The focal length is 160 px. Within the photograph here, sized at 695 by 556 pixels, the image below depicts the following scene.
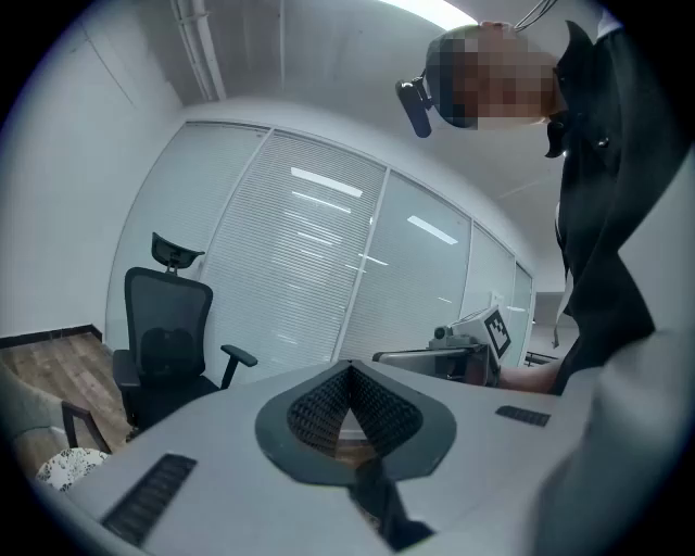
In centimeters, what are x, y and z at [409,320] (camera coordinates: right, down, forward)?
(50.7, 32.6, 126.8)

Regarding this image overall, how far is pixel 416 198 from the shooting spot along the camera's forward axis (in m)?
1.364

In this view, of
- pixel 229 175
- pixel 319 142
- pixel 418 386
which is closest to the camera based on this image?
pixel 418 386

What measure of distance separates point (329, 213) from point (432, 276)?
3.315ft

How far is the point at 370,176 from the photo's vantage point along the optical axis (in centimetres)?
127.4

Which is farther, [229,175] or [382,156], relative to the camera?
[382,156]

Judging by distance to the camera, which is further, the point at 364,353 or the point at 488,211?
the point at 488,211

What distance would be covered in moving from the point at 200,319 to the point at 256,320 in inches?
14.38

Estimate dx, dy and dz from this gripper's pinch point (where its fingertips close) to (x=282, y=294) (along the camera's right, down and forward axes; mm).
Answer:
(-450, 42, 964)

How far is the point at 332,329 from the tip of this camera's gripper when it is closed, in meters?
1.071

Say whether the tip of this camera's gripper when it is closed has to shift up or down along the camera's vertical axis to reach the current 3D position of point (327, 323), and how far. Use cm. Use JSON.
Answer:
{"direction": "down", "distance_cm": 24.4}

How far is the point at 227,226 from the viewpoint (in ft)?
3.291

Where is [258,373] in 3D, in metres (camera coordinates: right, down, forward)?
(-0.637, 0.664, 1.006)

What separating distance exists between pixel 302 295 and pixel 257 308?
32.2 cm

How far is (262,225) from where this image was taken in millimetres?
1063

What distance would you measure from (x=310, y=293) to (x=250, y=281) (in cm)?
42.4

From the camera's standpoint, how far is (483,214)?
62.75 inches

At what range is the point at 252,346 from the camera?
1.008m

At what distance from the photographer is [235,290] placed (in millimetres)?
1002

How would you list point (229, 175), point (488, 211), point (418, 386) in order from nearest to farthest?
point (418, 386)
point (229, 175)
point (488, 211)

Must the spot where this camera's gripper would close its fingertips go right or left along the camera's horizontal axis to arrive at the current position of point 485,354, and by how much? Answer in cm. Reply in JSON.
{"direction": "right", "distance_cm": 15.8}

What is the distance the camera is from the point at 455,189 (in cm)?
150.6

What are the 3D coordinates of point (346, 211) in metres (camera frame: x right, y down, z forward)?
(-0.005, -0.538, 1.205)

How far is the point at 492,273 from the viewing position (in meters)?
1.559

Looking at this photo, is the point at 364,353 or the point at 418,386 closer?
the point at 418,386

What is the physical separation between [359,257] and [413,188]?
89.1cm

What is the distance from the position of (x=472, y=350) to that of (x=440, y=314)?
138.1cm
